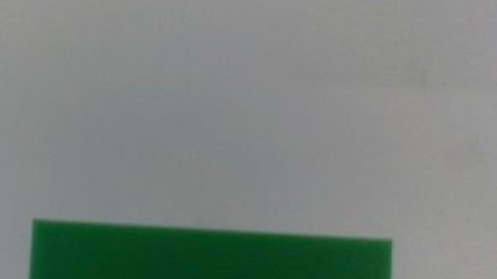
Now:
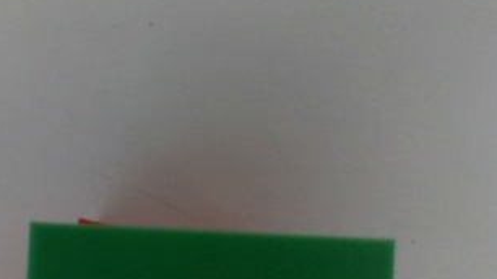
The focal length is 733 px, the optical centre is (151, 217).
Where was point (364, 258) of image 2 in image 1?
on the gripper
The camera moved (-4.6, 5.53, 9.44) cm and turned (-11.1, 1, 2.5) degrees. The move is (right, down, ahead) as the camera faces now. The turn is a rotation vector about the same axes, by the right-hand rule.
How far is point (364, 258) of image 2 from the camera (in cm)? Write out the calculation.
Same point in image 1: it moves with the camera, so can't triangulate
Depth by eye ≈ 10.8 cm
